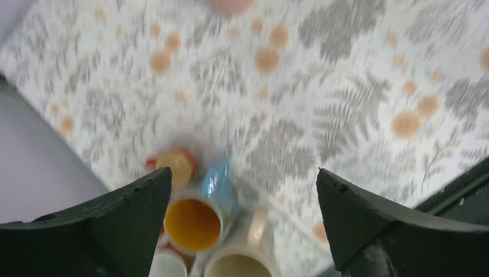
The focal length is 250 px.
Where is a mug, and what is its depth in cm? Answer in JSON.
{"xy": [200, 210], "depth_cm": 36.5}
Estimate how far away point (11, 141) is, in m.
0.45
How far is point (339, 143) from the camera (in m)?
0.40
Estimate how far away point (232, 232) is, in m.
0.35
